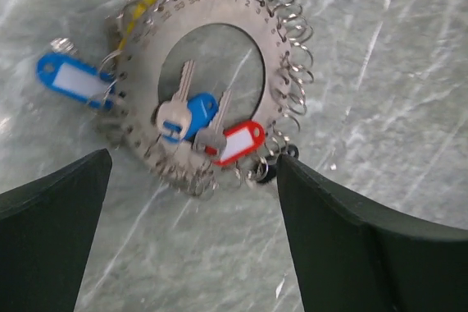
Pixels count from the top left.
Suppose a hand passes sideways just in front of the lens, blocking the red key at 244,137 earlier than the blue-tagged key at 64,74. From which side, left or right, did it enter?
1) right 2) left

1)

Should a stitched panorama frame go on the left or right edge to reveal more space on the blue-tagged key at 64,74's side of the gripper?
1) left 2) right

1)

